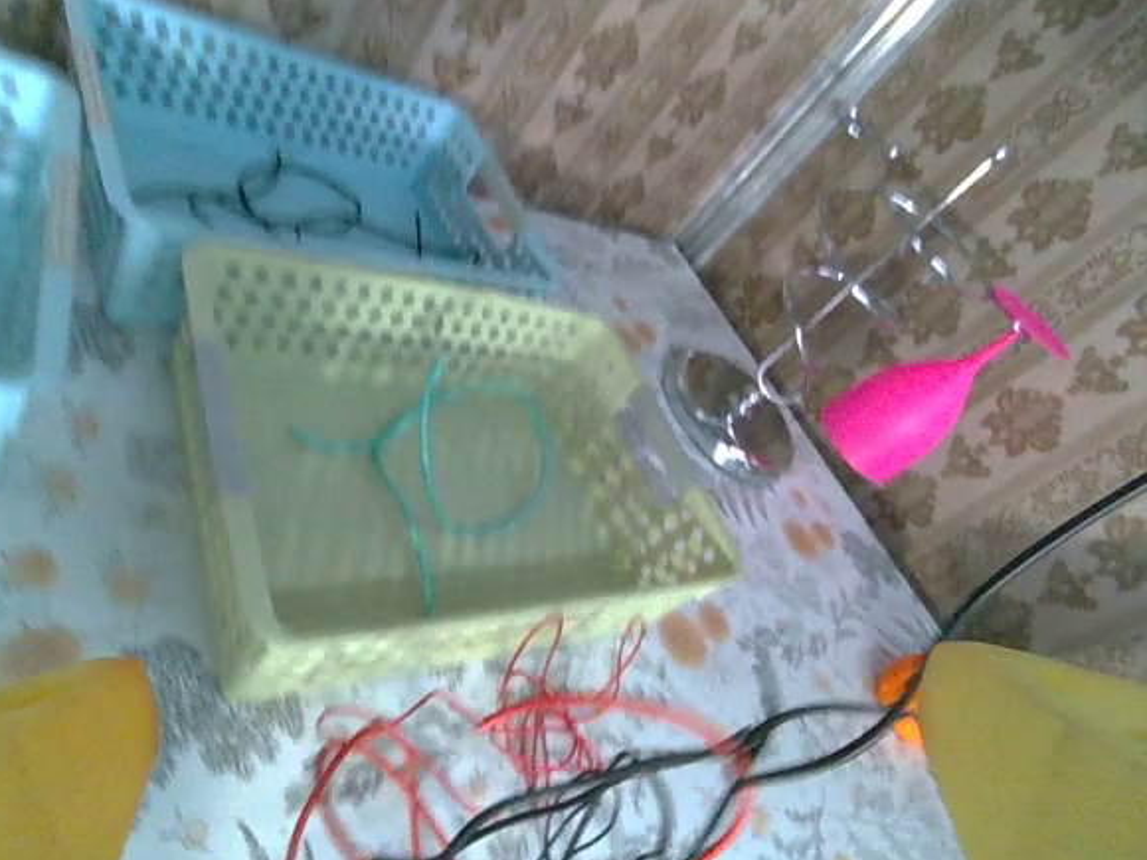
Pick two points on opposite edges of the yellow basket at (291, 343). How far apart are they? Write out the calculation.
Real size ~ 21.3 cm
Edge pixels: (428, 282), (484, 657)
Size in pixels = sqrt((484 - 428)**2 + (657 - 282)**2) = 379 px
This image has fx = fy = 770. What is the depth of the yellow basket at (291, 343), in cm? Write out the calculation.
Distance = focal length * real size / size in pixels = 770 * 21.3 / 379 = 43.3 cm
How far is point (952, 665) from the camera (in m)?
0.085
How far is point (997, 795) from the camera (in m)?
0.077
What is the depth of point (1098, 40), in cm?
67.5
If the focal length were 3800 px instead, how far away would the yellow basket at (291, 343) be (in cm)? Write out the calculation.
Distance = focal length * real size / size in pixels = 3800 * 21.3 / 379 = 213.6 cm
